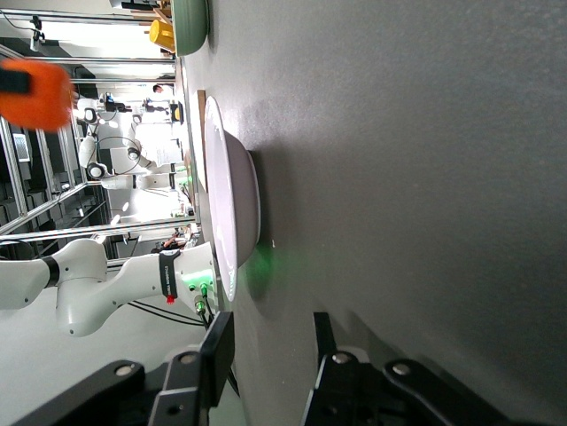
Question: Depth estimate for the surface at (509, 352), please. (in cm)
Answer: 8.6

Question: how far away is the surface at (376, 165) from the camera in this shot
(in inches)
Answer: 5.3

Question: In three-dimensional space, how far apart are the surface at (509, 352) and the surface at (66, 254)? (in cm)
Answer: 92.8

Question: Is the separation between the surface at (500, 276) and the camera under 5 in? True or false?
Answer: true

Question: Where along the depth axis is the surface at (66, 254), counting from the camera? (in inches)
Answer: 31.9

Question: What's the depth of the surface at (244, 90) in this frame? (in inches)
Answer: 13.9

